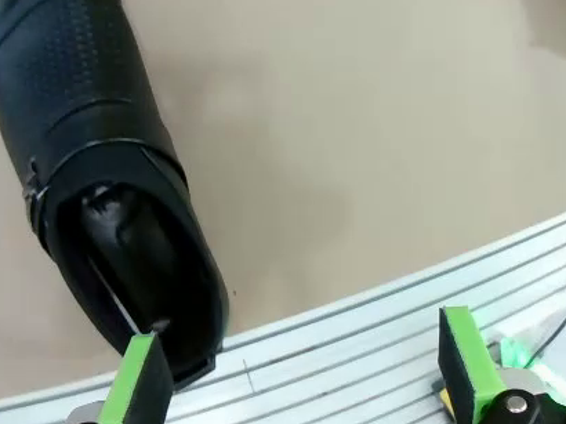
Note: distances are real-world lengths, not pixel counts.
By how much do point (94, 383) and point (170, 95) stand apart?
31.5 centimetres

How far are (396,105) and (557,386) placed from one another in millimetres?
439

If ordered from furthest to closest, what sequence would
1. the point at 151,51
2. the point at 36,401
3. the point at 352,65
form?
the point at 36,401 > the point at 352,65 > the point at 151,51

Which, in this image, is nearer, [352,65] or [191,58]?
[191,58]

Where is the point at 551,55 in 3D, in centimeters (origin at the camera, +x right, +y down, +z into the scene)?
(22.2, -12.7, 36.1)

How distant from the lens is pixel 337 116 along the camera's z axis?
1.059ft

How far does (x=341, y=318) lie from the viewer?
511 mm

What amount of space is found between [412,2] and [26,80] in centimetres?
25.2

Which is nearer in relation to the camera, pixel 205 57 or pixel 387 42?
pixel 205 57

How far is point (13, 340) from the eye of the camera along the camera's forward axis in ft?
0.963

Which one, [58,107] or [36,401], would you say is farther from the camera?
[36,401]

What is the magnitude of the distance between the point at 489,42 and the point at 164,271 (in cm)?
28.6

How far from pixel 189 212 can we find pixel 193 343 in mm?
62

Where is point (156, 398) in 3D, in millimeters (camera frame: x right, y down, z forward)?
(-37, 55, 138)

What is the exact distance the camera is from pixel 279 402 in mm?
513

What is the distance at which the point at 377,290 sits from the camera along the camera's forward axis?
516 mm

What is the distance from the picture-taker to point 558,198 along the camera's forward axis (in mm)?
390

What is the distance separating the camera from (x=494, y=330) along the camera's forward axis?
22.39 inches

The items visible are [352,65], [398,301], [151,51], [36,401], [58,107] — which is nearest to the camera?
[58,107]

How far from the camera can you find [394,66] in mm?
327

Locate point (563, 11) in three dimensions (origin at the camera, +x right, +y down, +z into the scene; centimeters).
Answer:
(23.9, -16.8, 35.7)

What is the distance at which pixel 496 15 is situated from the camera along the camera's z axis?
34.1 cm

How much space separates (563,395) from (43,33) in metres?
0.634
